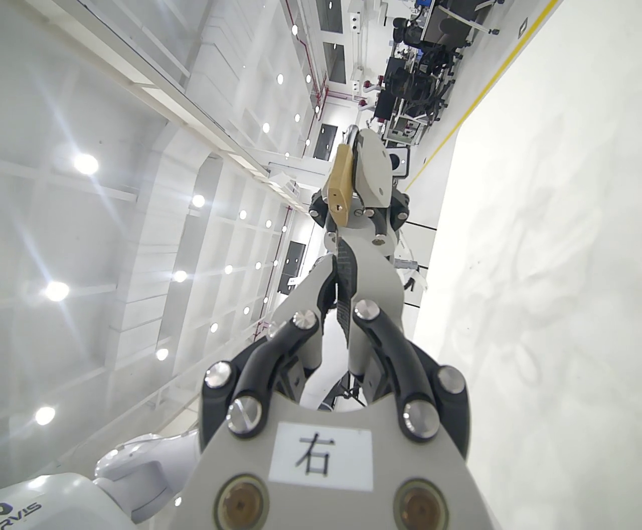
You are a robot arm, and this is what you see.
Looking at the table @ column 526, row 251 and the lock @ column 340, row 187, the camera sits closer to the lock.
As the crow flies, the table @ column 526, row 251 to the lock @ column 340, row 187 is 25.0 centimeters.
Measured from the camera, the closer of the spot at column 109, row 189 and the spot at column 579, row 133 is the spot at column 579, row 133.
The camera is separated from the spot at column 490, row 55 by 226.2 centimeters.
From where the picture was taken, the spot at column 490, row 243 is about 34.3 centimeters away.
The direct distance between the spot at column 490, row 243 and the spot at column 579, row 133 works out to 16.2 centimeters.
The distance between the camera and the spot at column 102, row 157 comes out to 254.0 centimeters.
